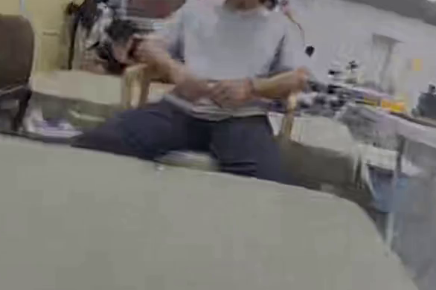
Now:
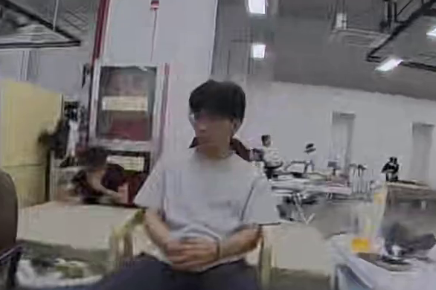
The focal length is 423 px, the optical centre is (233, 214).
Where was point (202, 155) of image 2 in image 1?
[230, 6]
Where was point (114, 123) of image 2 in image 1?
[146, 1]
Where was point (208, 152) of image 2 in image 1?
[237, 4]
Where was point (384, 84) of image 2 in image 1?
[429, 13]
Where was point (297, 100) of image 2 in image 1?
[339, 16]
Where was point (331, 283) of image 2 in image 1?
[354, 168]
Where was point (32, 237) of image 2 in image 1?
[46, 91]
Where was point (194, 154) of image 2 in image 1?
[222, 5]
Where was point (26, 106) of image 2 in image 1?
out of view
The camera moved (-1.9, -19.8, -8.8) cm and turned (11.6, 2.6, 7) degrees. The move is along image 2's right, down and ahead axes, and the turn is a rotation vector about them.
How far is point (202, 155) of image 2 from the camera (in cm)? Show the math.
Match in image 1: (230, 6)
Lens distortion: too large to triangulate
Depth by eye ≈ 160.6 cm
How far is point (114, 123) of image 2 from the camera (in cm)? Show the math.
Match in image 1: (146, 1)
Lens distortion: too large to triangulate
Depth by eye ≈ 379.7 cm
